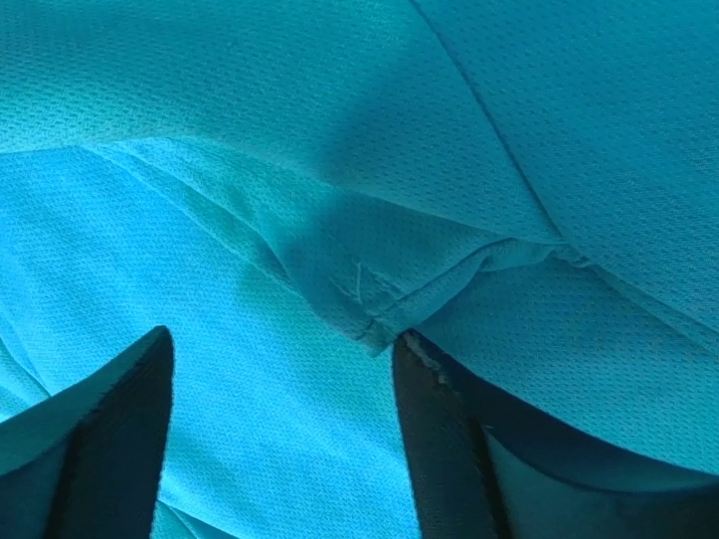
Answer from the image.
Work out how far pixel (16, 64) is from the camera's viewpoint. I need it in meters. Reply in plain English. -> In this image, the depth of pixel (16, 64) is roughly 0.118 m.
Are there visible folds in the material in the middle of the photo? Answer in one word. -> Yes
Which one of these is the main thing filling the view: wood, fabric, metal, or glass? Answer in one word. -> Fabric
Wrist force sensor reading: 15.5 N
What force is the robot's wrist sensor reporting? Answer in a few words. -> 15.5 N
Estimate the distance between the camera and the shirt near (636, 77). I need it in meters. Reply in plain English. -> The depth of the shirt near (636, 77) is 0.108 m.
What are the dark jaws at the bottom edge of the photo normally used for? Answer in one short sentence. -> They are used to grip and hold objects.
